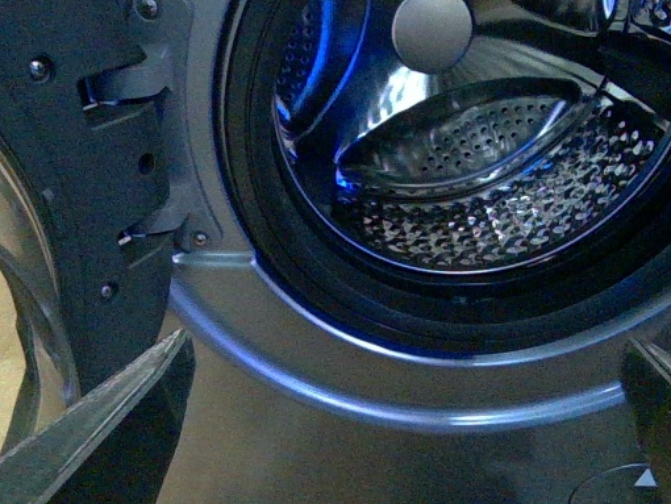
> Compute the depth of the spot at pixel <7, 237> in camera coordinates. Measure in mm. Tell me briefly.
Close to 205 mm.
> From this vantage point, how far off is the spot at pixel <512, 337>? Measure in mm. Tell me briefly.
452 mm from the camera.
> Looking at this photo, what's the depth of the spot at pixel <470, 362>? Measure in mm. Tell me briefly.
Somewhere near 451 mm.
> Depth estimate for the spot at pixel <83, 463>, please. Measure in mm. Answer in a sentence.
Its depth is about 68 mm.
